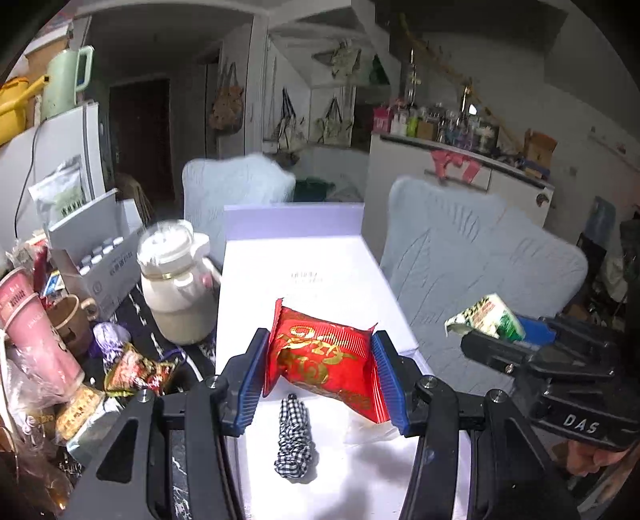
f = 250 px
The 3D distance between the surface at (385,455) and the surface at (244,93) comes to 80.6 inches.
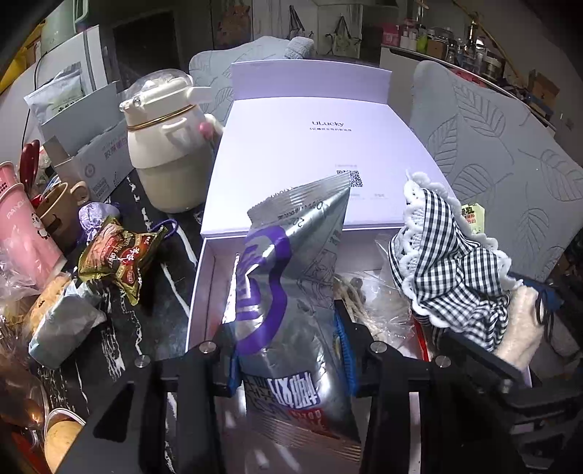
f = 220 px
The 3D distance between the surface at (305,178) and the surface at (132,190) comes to 11.7 inches.
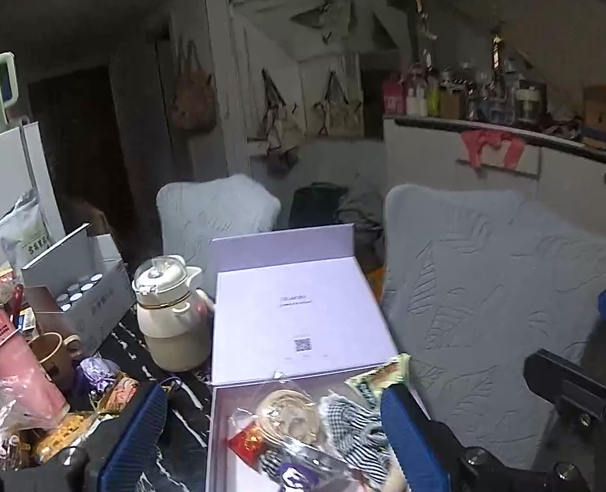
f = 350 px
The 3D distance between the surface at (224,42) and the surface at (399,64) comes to 38.1 inches.
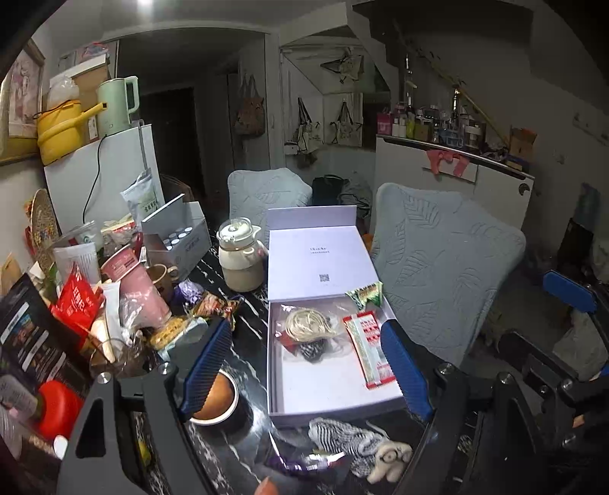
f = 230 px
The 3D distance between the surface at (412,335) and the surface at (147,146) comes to 45.3 inches.
